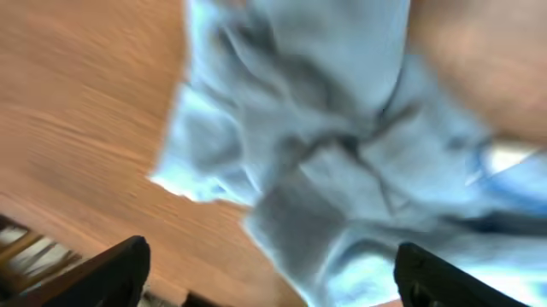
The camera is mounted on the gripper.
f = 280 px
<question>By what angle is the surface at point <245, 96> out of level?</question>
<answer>9 degrees</answer>
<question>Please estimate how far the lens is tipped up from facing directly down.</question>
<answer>38 degrees</answer>
